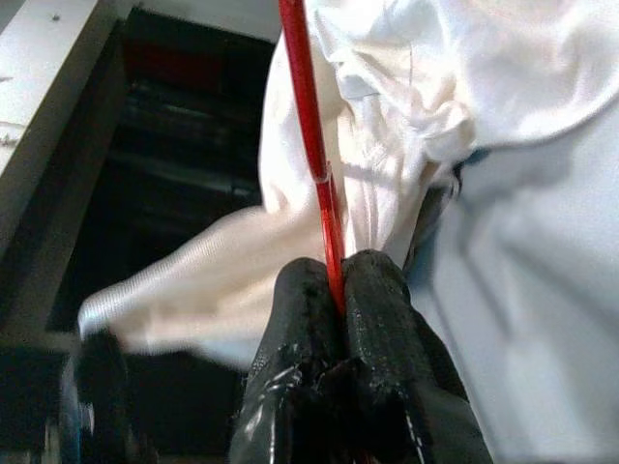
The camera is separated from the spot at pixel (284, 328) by 6.8 centimetres.
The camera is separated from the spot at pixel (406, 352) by 6.2 centimetres.
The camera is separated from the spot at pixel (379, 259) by 8.4 centimetres.
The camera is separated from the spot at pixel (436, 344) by 6.6 centimetres.
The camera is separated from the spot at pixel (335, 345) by 6.6 centimetres.
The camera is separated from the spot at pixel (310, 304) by 7.3 centimetres.
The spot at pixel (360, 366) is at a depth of 6.0 centimetres.
